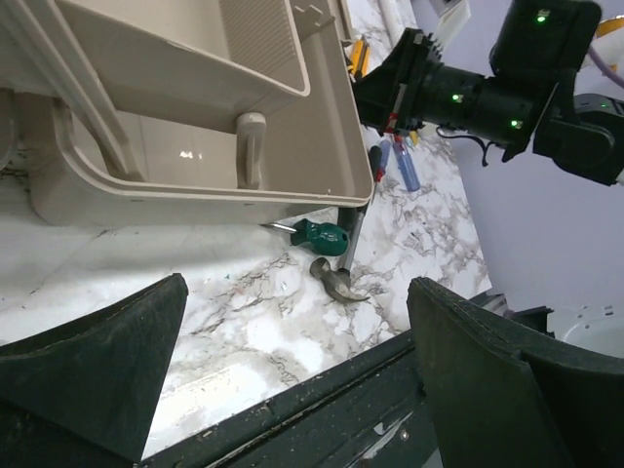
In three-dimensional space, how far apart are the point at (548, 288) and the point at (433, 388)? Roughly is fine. The point at (548, 288) and the point at (433, 388) sit about 76 cm from each other.
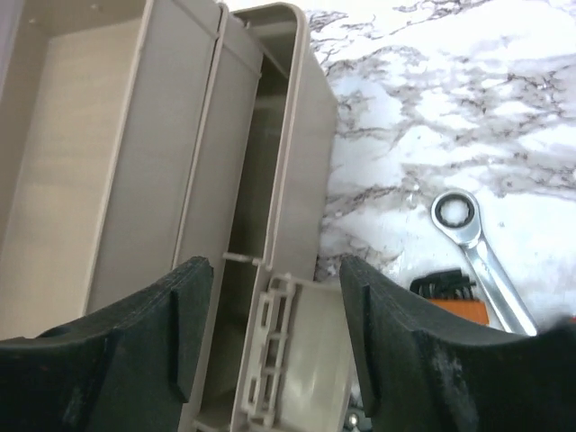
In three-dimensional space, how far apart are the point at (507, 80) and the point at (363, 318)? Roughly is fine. The point at (507, 80) and the point at (363, 318) sit about 24 cm from each other.
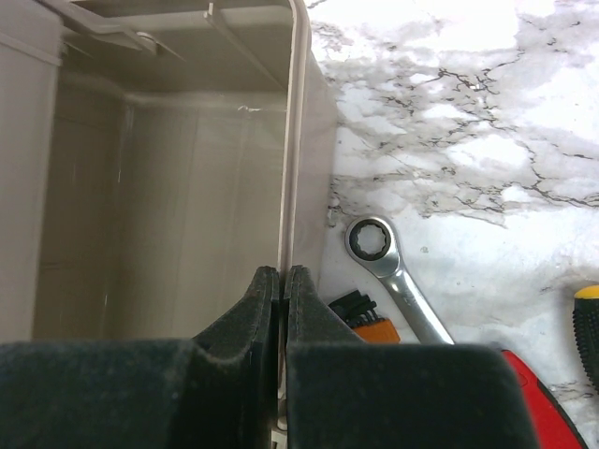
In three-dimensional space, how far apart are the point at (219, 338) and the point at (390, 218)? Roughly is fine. The point at (219, 338) and the point at (390, 218) sit about 18 cm from each other.
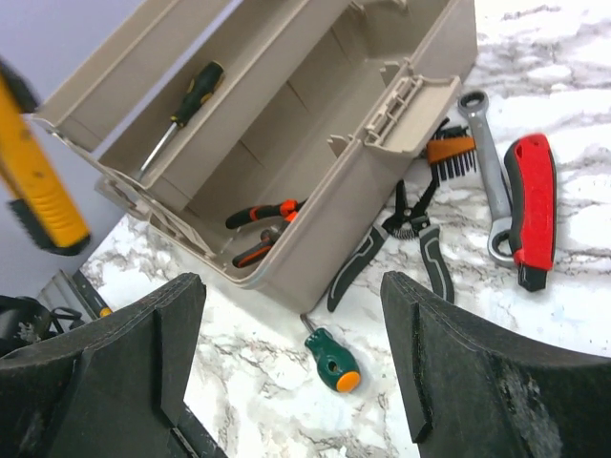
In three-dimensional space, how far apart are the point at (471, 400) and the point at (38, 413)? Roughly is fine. The point at (471, 400) and the point at (38, 413) sit about 7 cm from each other.
